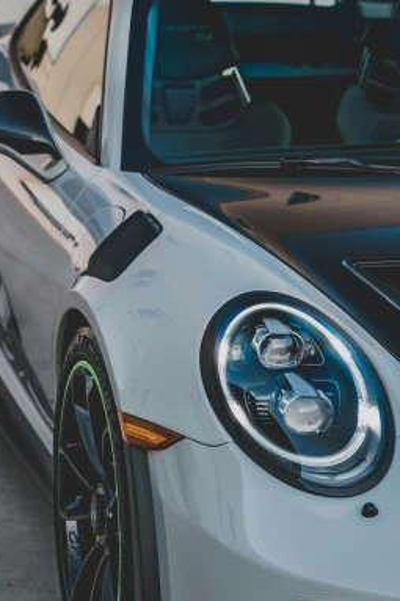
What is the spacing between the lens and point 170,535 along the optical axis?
2637mm

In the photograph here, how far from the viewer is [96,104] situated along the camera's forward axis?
3.72 metres

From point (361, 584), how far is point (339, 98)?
1626mm

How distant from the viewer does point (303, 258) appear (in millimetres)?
2883

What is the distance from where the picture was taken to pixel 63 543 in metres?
3.32

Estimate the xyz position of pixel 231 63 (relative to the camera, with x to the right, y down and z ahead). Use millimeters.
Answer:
(68, -509, 3808)

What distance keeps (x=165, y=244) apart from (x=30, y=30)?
1809 millimetres

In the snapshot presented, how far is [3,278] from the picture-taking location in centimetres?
411

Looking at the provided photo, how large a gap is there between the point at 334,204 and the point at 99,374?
0.53 metres

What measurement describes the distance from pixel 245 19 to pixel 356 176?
2.42ft

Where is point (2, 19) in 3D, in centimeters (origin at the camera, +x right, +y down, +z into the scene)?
(-175, -248, 1571)

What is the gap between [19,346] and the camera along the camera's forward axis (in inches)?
157

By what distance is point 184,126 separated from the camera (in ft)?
11.9

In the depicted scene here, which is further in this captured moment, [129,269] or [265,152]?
[265,152]

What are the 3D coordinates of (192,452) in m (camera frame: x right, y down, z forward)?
(-0.01, 0.22, 2.62)

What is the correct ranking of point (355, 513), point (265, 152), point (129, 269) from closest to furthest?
point (355, 513)
point (129, 269)
point (265, 152)

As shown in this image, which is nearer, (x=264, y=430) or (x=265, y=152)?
(x=264, y=430)

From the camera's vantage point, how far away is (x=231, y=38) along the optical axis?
3878 mm

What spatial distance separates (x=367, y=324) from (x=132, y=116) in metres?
1.05

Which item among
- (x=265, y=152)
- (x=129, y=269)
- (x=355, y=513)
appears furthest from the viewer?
(x=265, y=152)

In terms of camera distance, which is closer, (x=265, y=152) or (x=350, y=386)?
(x=350, y=386)

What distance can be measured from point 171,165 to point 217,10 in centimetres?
54

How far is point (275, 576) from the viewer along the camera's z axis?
95.3 inches
